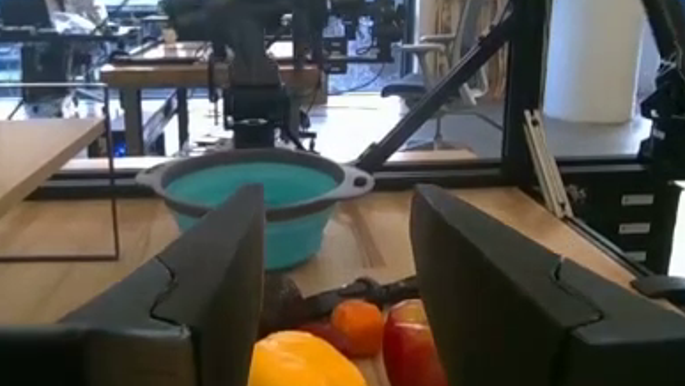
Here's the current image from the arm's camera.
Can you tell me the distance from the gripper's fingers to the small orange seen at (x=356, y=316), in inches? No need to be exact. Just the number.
13
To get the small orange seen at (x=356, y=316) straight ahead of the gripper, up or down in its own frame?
down
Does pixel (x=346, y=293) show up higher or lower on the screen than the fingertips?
lower
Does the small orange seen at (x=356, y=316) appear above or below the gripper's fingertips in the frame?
below
